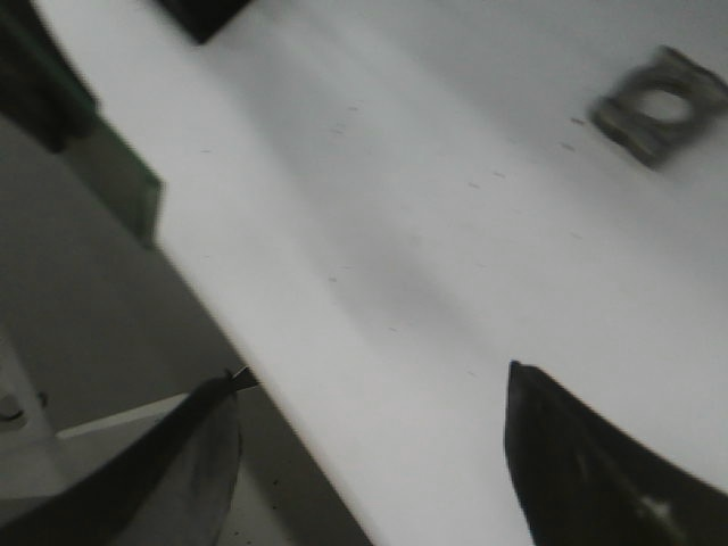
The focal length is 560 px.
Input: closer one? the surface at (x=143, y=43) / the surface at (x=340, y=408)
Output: the surface at (x=340, y=408)
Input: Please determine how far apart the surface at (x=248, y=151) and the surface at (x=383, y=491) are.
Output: 0.193m
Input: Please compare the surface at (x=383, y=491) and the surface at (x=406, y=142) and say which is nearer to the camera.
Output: the surface at (x=383, y=491)
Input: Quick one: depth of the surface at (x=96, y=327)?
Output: 1.034m
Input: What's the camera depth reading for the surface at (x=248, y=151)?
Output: 0.317m
